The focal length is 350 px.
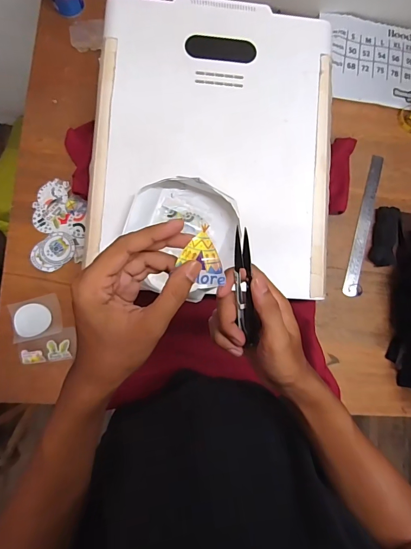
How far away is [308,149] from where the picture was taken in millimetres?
587

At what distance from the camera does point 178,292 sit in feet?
0.913

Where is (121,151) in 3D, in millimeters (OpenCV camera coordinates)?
(-139, -205, 574)

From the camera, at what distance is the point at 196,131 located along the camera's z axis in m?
0.587

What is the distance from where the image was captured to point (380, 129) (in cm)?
78.2

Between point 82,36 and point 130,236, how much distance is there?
74.5 cm

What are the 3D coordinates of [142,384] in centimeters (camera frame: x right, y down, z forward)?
(-12.8, 22.4, 71.4)

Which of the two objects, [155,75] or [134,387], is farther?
[134,387]

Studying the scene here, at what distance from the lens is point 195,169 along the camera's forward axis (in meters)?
0.587

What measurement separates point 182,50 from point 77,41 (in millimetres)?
331

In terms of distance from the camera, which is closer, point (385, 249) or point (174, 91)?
point (174, 91)

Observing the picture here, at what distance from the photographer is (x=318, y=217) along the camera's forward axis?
581 millimetres

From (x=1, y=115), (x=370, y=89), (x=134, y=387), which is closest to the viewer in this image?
(x=134, y=387)

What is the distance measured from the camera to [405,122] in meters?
0.778

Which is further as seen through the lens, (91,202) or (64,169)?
(64,169)

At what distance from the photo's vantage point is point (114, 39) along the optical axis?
582 mm

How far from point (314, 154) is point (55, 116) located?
1.794 feet

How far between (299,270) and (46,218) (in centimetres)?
51.6

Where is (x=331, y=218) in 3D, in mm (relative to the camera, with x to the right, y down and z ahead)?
(278, -123, 755)

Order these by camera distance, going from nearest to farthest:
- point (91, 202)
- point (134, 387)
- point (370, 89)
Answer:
point (91, 202) < point (134, 387) < point (370, 89)

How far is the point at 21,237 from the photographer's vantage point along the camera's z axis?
0.718 meters

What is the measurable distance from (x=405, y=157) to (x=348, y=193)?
0.177 meters

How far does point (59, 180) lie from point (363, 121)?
0.690 m
